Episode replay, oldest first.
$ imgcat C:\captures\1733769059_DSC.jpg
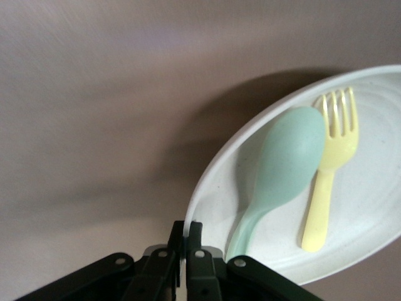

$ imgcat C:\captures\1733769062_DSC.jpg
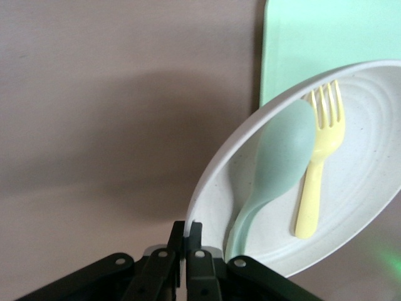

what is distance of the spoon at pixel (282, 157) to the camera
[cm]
13.9 cm
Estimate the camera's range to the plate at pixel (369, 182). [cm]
19.8 cm
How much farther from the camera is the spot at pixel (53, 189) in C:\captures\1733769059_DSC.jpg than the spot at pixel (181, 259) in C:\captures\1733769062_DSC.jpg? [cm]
3.6 cm
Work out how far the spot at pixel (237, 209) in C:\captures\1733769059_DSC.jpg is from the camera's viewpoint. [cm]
19.2 cm
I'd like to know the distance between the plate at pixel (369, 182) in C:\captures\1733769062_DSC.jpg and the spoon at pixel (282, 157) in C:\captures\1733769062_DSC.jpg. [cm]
11.2 cm
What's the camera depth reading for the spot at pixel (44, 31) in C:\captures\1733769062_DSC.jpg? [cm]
21.2 cm
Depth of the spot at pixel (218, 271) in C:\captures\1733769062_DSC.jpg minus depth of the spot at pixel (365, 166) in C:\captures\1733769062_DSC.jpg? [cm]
-8.1 cm
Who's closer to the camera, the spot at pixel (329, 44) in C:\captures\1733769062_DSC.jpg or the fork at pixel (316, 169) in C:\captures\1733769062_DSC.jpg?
the fork at pixel (316, 169) in C:\captures\1733769062_DSC.jpg
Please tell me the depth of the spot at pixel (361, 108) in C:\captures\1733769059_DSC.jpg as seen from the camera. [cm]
16.4 cm
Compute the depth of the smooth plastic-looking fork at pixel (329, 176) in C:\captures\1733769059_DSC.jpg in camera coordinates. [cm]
18.6 cm
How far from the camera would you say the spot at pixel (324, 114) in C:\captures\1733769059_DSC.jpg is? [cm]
15.9 cm
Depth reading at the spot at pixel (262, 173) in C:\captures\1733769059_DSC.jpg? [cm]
16.9 cm
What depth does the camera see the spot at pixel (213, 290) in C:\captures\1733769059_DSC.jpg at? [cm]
8.6 cm
